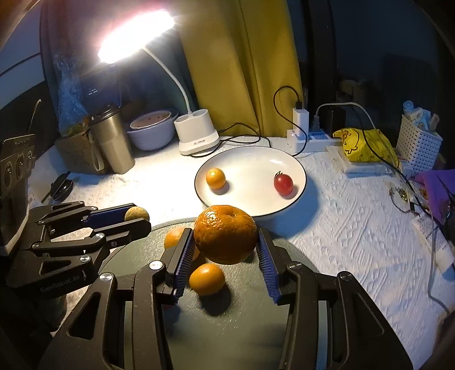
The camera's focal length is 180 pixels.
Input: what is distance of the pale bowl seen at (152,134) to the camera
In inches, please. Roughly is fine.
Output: 15
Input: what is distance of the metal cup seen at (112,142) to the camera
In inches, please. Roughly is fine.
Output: 13
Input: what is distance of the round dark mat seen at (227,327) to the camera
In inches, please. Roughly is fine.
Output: 5
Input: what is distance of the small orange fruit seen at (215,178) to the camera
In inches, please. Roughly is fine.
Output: 11
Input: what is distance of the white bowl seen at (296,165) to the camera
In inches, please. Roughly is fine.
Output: 11
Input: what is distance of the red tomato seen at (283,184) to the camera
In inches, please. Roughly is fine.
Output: 10
